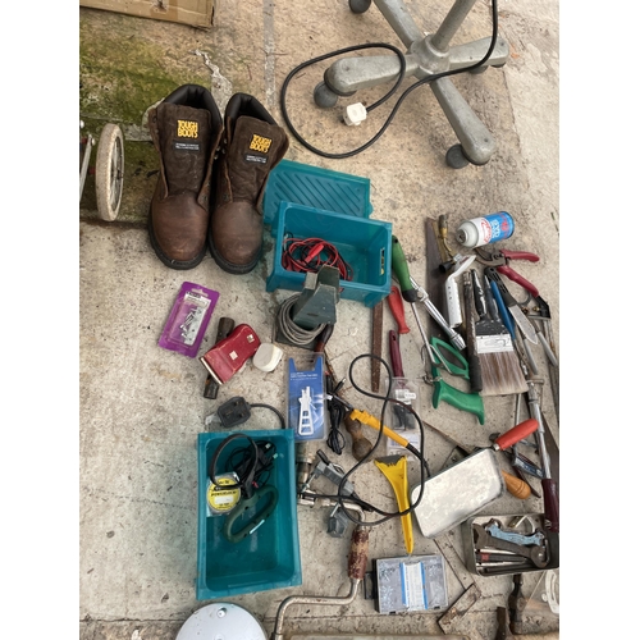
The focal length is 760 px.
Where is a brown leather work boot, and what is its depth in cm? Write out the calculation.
Pixel: (183, 174)
Edge pixels: (177, 268), (190, 85)
Span in the image = sqrt((190 - 177)^2 + (268 - 85)^2) = 183 px
Real span ≈ 28.4 cm
Distance = focal length * real span / span in the image = 760 * 28.4 / 183 = 117.9 cm
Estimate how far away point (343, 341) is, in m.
1.282
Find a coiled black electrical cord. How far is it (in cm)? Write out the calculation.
Pixel: (374, 448)
Edge pixels: (376, 525), (384, 361)
Span in the image = sqrt((384 - 376)^2 + (525 - 361)^2) = 164 px
Real span ≈ 25.2 cm
Distance = focal length * real span / span in the image = 760 * 25.2 / 164 = 116.8 cm
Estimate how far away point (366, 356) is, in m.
1.271
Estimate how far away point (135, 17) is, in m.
1.353
